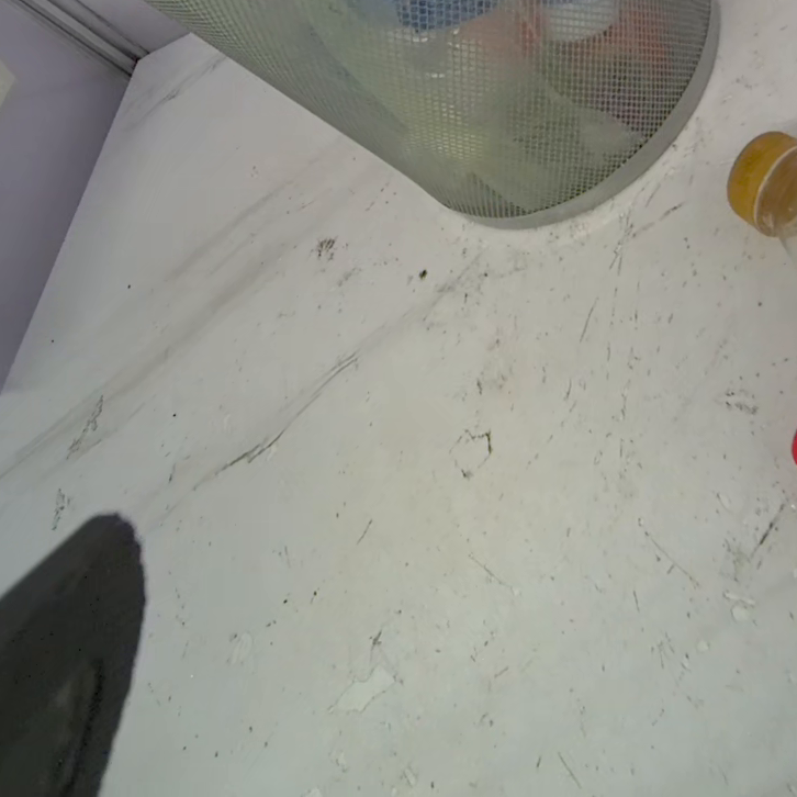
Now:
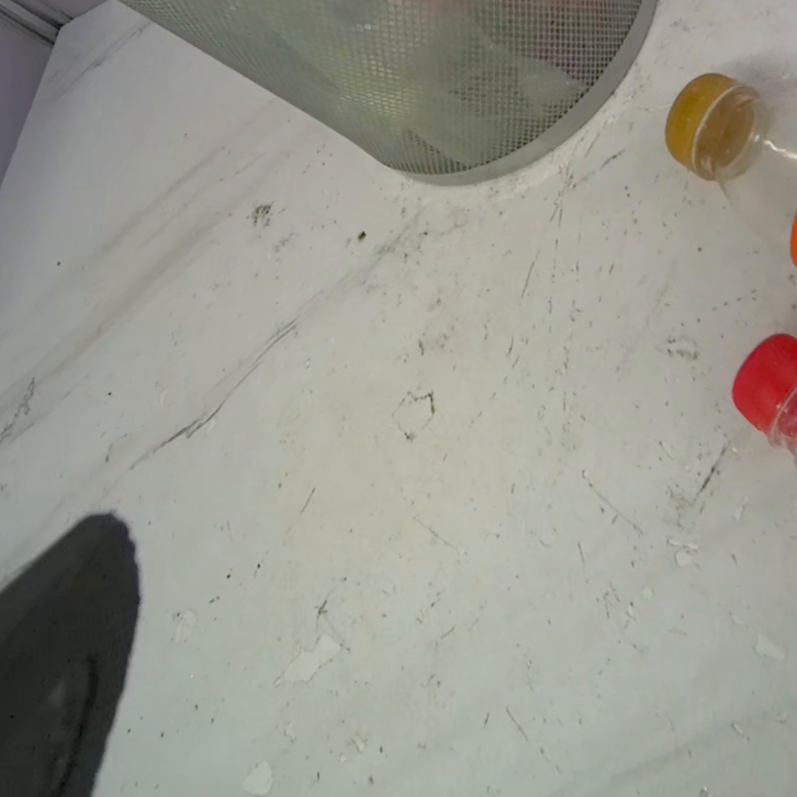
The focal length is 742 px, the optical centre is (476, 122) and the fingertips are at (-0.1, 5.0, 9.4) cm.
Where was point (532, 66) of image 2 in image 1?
[593, 117]
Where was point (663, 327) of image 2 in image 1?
[722, 380]
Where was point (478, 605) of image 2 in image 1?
[531, 646]
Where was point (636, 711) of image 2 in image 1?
[690, 764]
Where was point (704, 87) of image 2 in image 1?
[767, 145]
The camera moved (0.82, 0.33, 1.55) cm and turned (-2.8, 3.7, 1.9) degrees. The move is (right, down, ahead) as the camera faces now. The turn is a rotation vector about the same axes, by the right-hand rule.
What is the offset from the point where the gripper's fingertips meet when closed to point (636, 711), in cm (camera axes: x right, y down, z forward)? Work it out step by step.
Same point in image 1: (690, 764)
Lens distortion: small
Corrected for the turn = (690, 764) rotated by (2.8, -3.7, -1.9) degrees = (651, 687)
Disparity in y = 687 − 711 = -24 px
Pixels from centre = 687 − 122 = 565 px
Depth = (focal length × move down − pixels from centre × move ahead) / disparity = (742 × 0.33 − 565 × 1.55) / (-24) = (244.86 − 875.75) / (-24) = -630.89 / (-24) = 26.3 cm
Right of the camera ≈ 5.7 cm
Down from the camera ≈ 19.6 cm
Offset = (right, down, depth) − fingertips = (5.7, 19.6, 26.3) − (-0.1, 5.0, 9.4) = (5.8, 14.6, 16.9) cm
Between the fingers? no
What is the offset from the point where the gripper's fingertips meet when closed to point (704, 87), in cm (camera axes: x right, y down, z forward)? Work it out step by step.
Same point in image 1: (767, 145)
Lens distortion: small, but non-square pixels can throw off triangulation
Depth ≈ 30.4 cm
Right of the camera = (x − centre x) × depth / focal length = (704 − 476) × 30.4 / 742 = 9.3 cm
Down from the camera = (y − centre y) × depth / focal length = (87 − 122) × 30.4 / 742 = -1.4 cm
Offset = (right, down, depth) − fingertips = (9.3, -1.4, 30.4) − (-0.1, 5.0, 9.4) = (9.4, -6.4, 21.0) cm
Between the fingers? no
